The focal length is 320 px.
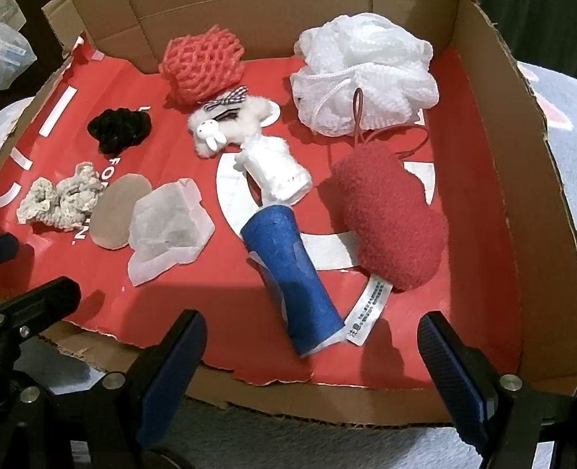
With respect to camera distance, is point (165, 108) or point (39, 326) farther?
point (165, 108)

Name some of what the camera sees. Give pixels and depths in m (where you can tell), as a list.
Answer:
- white mesh puff (365, 73)
- fuzzy red pouch (391, 225): 0.139 m

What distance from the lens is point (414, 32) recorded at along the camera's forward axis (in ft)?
0.688

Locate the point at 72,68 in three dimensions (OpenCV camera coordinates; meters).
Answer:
(-0.218, -0.162, 0.237)

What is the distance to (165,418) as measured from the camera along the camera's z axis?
0.237ft

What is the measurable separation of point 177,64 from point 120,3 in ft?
0.402

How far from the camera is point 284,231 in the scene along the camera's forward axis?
6.25 inches

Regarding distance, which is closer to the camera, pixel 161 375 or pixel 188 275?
pixel 161 375

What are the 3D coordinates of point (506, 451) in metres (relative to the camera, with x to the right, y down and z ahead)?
(0.042, 0.044, 0.042)

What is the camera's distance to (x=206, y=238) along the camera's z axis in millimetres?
178

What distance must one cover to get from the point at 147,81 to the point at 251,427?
31.8cm

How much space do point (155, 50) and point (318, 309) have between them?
0.949 ft

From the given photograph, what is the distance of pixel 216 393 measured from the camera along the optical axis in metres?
0.114

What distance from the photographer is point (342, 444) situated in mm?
127

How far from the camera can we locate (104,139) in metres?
0.216

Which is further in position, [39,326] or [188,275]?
[188,275]

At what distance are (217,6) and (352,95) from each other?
0.156 metres

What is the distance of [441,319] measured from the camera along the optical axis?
9.6cm
